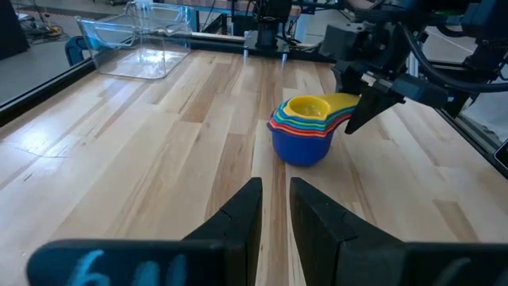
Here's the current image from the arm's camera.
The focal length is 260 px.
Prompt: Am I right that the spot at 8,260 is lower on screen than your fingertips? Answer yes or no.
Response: Yes

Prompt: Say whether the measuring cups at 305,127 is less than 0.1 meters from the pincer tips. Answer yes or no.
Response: No

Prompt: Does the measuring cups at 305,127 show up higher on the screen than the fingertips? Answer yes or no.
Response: Yes

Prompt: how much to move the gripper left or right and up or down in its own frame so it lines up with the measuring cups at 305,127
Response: Right: 0.049 meters / down: 0.030 meters

